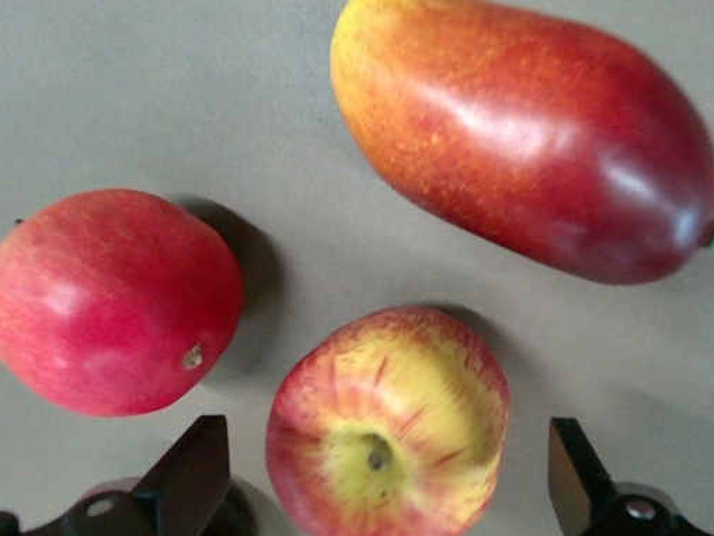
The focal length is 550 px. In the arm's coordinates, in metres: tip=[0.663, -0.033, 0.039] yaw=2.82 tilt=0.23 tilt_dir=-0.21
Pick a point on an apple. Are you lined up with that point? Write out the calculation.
Apple: pixel (385, 438)
Where the gripper would land: (388, 447)
Error right in the picture ≈ 0.004 m
Error up in the picture ≈ 0.011 m
Picture right, in the arm's axes = (cos(yaw), sin(yaw)) = (cos(2.82), sin(2.82)) = (-0.949, 0.316)
Picture up, in the arm's axes = (-sin(yaw), cos(yaw)) = (-0.316, -0.949)
Move = error right × picture right + error up × picture up = 0.004 × (-0.949, 0.316) + 0.011 × (-0.316, -0.949) = (-0.007, -0.009) m
New position = tip + move = (0.663, -0.033) + (-0.007, -0.009) = (0.656, -0.042) m
Distance to move = √((-0.007)² + (-0.009)²) = 0.011 m
Lined up (within 0.02 m)? 0.011 < 0.02, so yes
